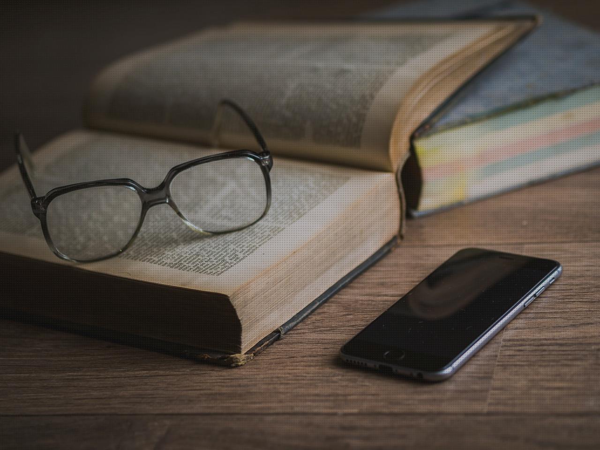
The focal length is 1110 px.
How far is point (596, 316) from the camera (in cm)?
59.4
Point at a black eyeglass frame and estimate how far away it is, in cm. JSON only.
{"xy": [144, 191], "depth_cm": 64.9}
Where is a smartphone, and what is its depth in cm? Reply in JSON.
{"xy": [450, 313], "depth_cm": 59.3}
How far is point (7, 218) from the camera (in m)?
0.679
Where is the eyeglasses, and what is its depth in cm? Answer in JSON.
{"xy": [130, 201], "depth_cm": 68.8}
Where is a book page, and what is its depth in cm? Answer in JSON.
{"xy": [289, 85], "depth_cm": 75.4}
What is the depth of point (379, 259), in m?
0.680
